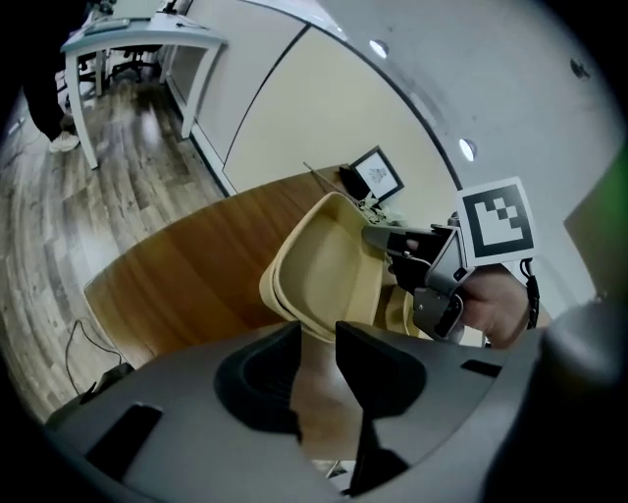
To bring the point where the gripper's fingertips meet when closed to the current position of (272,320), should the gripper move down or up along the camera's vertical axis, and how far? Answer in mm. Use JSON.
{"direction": "down", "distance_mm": 22}

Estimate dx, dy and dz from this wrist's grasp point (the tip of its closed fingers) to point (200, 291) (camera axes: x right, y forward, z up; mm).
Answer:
(-112, 1, 16)

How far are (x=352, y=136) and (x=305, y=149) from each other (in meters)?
0.181

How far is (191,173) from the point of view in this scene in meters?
0.742

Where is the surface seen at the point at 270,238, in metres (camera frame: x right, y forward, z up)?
(-0.057, 0.178, 0.015)

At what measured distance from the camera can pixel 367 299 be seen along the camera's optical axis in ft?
0.535

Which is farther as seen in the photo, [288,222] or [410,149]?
[410,149]

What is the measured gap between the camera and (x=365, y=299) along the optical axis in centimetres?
16.4

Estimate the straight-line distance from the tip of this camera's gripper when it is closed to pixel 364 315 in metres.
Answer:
0.068

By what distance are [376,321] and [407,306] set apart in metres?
0.077

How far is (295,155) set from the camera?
1.706 feet

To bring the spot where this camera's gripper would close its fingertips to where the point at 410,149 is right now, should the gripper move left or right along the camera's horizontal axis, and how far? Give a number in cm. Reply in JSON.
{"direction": "right", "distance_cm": 26.9}

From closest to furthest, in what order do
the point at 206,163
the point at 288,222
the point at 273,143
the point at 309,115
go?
the point at 288,222 < the point at 309,115 < the point at 273,143 < the point at 206,163

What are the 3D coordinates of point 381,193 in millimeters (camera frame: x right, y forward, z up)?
(205, 434, 182)

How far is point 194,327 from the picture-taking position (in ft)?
0.320

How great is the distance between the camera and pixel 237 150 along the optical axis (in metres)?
0.638

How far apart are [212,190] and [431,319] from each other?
114.9cm

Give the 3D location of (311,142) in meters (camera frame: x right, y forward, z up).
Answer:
(-0.018, 0.467, 0.386)

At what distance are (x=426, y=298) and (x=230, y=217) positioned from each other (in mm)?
228

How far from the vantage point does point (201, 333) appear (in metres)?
0.099

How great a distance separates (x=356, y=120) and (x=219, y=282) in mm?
540

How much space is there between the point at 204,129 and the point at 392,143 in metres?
1.116

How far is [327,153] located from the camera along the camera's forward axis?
0.465 m

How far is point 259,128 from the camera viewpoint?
0.520 m

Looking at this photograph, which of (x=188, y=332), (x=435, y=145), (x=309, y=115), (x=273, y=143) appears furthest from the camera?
(x=273, y=143)

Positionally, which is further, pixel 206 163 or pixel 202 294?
pixel 206 163
